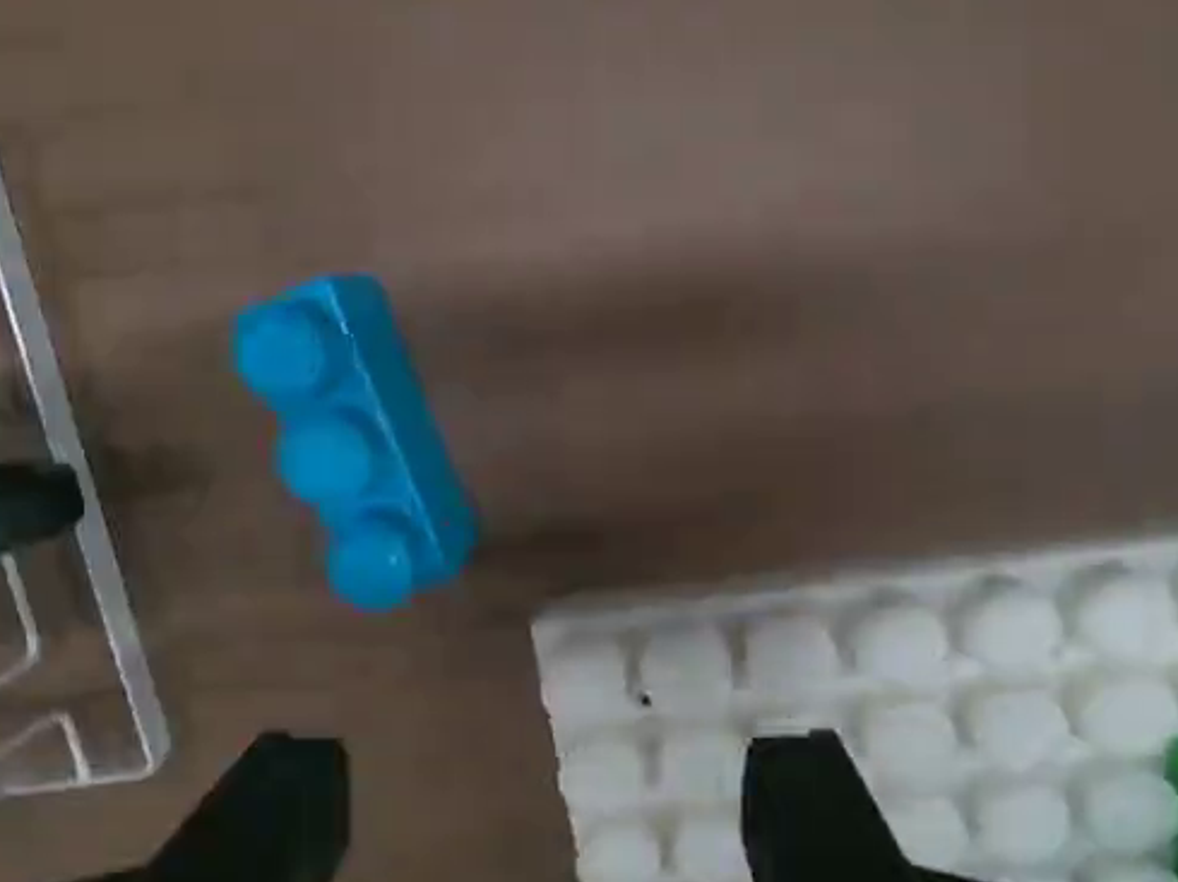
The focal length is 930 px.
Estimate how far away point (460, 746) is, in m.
0.329
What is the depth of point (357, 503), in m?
0.263
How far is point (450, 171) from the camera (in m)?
0.286
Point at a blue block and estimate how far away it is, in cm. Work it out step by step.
Position in the image: (323, 354)
Opposite edges: (294, 288), (415, 589)
Size in pixels = √((415 - 294)² + (589 - 288)²) = 324 px
True size ≈ 9.1 cm
Depth = focal length × true size / size in pixels = 930 × 9.1 / 324 = 26.1 cm
